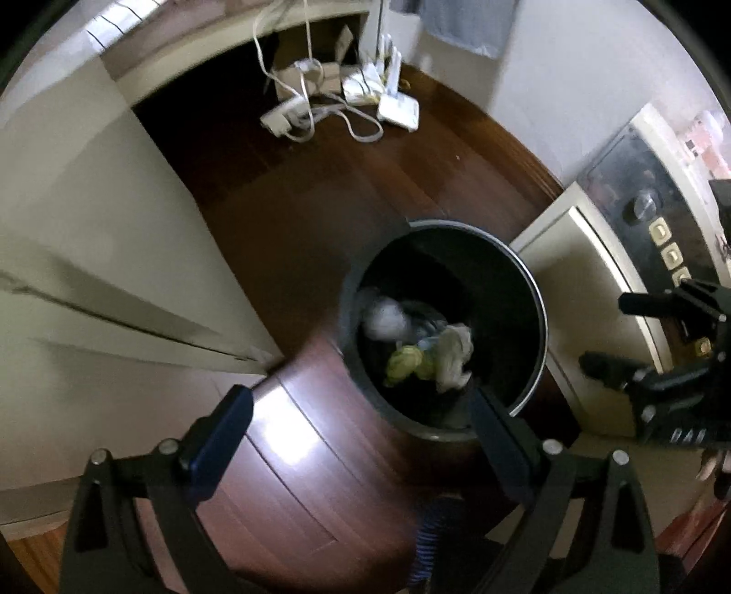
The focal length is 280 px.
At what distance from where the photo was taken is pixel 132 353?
124mm

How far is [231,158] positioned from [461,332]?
0.692m

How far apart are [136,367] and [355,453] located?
1.367ft

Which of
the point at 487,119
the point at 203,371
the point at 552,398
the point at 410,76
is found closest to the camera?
the point at 203,371

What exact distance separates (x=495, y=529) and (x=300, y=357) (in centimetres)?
56.9

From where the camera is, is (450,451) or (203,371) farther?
(450,451)

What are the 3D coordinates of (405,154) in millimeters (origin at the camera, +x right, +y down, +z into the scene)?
(120, -393, 615)

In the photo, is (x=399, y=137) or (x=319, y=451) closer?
(x=319, y=451)

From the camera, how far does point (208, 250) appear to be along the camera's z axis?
0.435 meters

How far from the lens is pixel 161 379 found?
0.185m

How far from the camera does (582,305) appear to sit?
1.032ft

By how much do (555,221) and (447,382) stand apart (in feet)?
0.961

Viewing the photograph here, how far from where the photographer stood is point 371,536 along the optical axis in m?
0.420

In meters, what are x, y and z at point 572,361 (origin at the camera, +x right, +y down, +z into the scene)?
(0.401, 0.094, 0.398)

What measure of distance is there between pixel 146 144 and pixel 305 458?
64.3 cm

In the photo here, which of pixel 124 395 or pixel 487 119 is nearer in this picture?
pixel 124 395

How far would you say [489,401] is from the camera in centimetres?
9.3

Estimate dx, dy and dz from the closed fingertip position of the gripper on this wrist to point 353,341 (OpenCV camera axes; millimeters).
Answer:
(-3, -5, 140)

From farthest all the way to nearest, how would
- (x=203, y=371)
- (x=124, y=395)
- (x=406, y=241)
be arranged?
(x=406, y=241)
(x=203, y=371)
(x=124, y=395)

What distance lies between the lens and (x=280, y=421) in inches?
18.57

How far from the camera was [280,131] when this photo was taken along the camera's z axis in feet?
1.947

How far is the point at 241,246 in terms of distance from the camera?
54.9cm

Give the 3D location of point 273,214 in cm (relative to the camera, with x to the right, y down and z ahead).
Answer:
(-18.4, -21.2, 56.8)

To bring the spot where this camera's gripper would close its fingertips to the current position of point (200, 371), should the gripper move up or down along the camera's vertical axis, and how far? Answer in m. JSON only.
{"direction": "down", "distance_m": 0.024}

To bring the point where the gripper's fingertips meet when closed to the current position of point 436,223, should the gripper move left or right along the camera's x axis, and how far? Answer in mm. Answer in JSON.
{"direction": "right", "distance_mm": 87}

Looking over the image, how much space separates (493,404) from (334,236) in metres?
0.511

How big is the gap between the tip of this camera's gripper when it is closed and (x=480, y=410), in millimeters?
59
